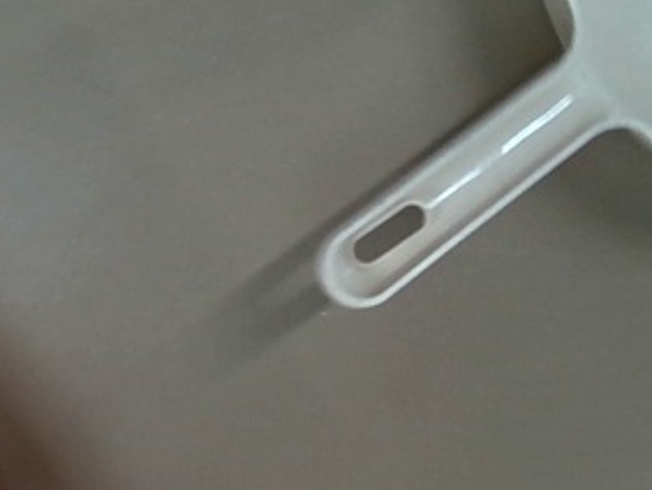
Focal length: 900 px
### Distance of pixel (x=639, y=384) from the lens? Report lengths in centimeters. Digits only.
44.0

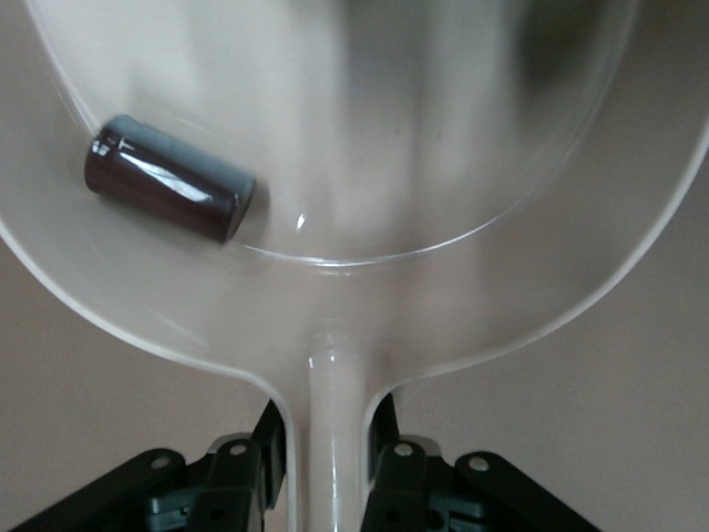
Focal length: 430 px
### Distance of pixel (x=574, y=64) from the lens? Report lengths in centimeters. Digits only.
15.3

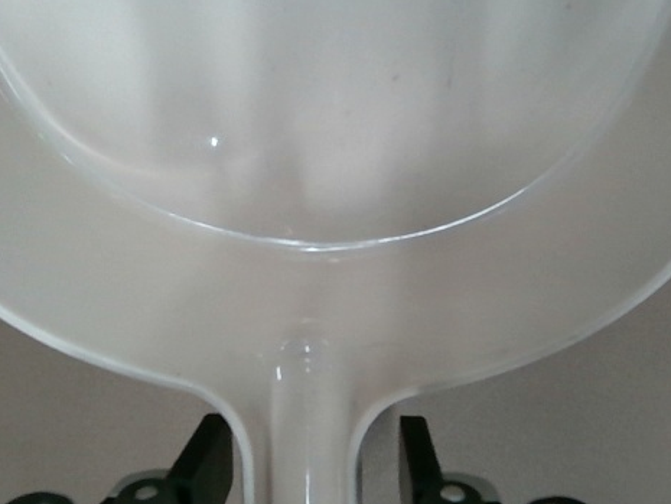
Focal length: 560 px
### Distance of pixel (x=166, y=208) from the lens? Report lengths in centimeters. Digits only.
18.4

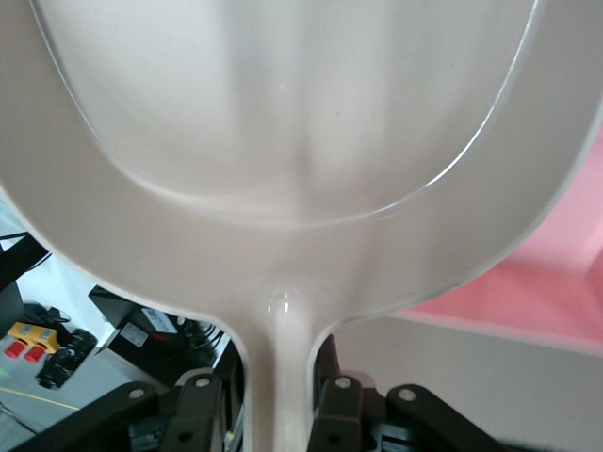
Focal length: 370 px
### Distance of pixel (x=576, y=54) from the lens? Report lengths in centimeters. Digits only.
12.4

